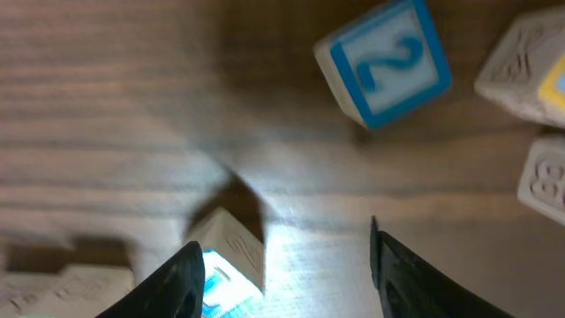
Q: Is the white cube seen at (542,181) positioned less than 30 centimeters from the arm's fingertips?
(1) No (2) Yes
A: (2) Yes
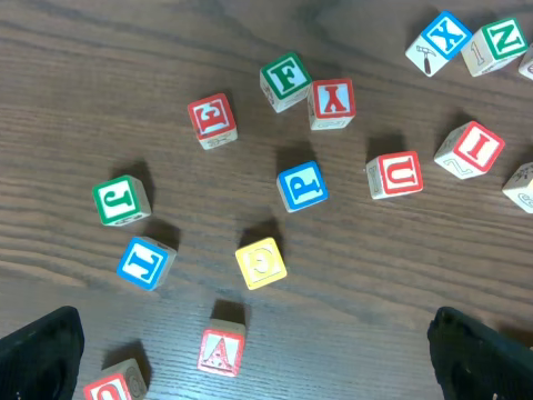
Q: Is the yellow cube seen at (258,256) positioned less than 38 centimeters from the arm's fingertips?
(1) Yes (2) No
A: (1) Yes
